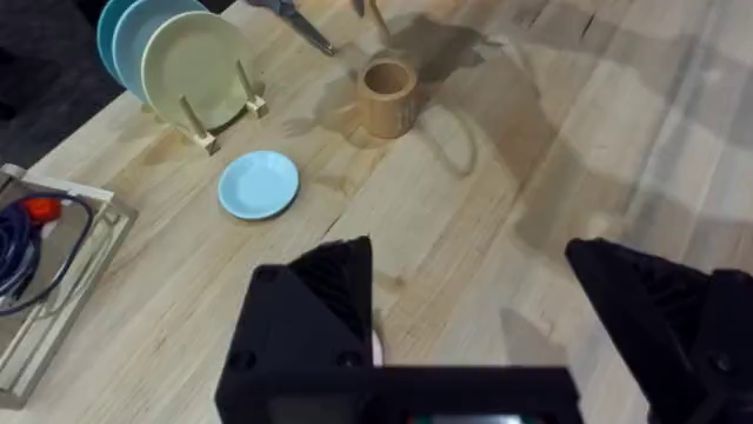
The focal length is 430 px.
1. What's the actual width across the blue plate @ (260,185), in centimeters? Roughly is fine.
Around 8 cm across.
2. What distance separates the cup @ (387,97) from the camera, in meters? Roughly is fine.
Roughly 0.41 m from the viewpoint.
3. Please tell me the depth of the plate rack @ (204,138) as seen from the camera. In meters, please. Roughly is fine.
About 0.45 m from the camera.
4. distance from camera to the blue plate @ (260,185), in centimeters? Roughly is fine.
Close to 43 cm.
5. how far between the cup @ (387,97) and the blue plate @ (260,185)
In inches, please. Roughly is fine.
Approximately 6 in.
